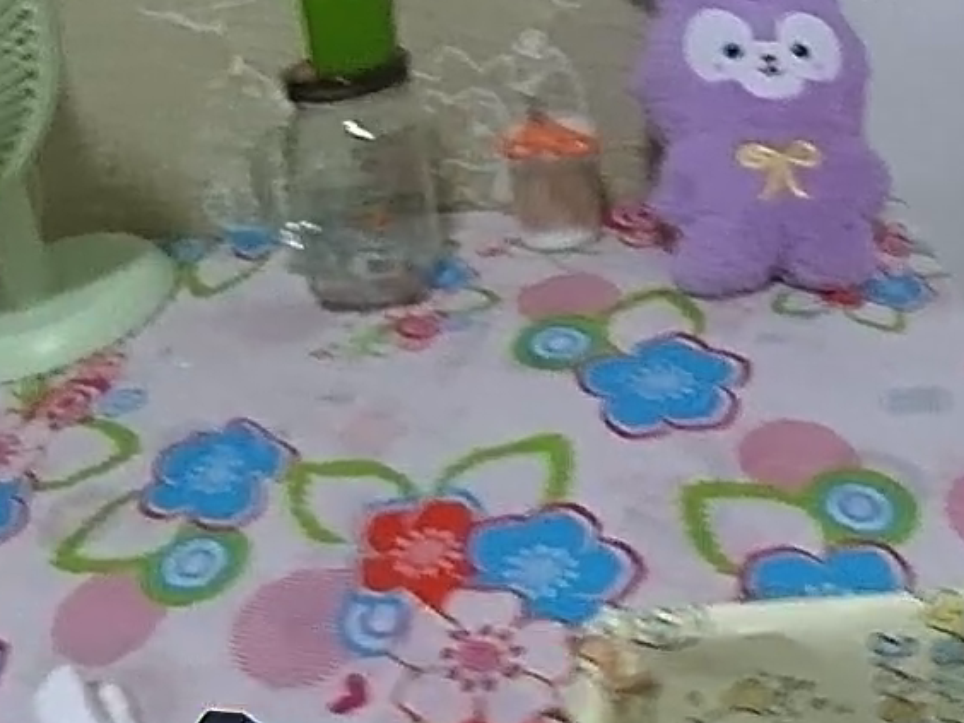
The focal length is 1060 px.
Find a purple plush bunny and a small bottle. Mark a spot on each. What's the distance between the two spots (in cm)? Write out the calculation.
Purple plush bunny: at (749, 84), depth ~ 55.9 cm
Small bottle: at (359, 170), depth ~ 54.5 cm
Offset across the image ~ 21.9 cm
Depth offset = 55.9 - 54.5 = 1.4 cm
Distance = sqrt(offset across the image**2 + depth offset**2) = sqrt(21.9**2 + 1.4**2) = 21.9 cm
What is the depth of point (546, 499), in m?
0.447
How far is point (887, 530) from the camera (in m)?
0.420
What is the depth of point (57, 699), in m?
0.333
